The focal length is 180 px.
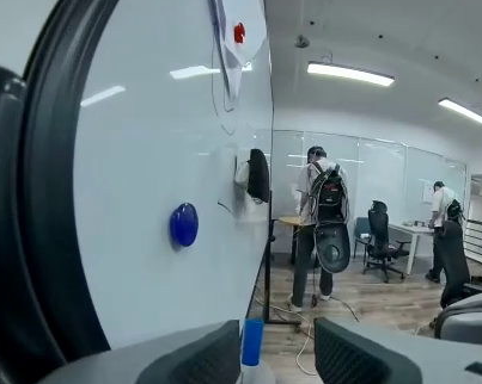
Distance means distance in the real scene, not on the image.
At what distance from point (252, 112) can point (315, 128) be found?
315.4 centimetres

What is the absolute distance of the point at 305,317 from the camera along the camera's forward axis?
1.325 meters

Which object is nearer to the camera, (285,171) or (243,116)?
(243,116)

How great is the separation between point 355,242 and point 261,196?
3.277 meters

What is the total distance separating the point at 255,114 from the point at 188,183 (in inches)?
14.58

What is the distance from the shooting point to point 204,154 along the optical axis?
6.59 inches

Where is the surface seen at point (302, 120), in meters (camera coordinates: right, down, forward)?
(1.056, -1.329, 3.170)

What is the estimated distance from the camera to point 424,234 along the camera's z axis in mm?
1836

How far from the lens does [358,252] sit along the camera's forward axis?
268.3 cm

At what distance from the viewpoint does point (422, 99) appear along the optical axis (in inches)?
95.13

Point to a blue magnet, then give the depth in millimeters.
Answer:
[183,223], 113 millimeters

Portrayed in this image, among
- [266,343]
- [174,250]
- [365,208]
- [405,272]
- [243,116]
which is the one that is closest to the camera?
[174,250]

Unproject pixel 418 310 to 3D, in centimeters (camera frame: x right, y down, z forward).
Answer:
(189.5, 120.6, 109.0)

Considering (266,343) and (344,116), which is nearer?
(266,343)

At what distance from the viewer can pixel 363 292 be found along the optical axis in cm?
161.0

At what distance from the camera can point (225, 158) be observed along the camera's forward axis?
0.752 feet

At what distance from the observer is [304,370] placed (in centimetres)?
76.6

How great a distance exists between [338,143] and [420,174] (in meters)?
1.784
